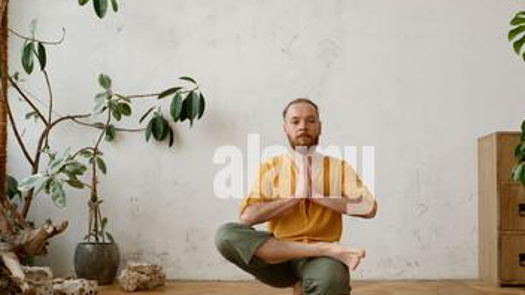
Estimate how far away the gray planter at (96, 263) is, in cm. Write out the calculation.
Edges: (73, 262), (119, 262)
Physical span ≈ 28.9 cm
Span in the image = 119 - 73 = 46 px
Focal length ≈ 550 px
Distance = focal length · physical span / span in the image = 550 · 28.9 / 46 = 345.5 cm
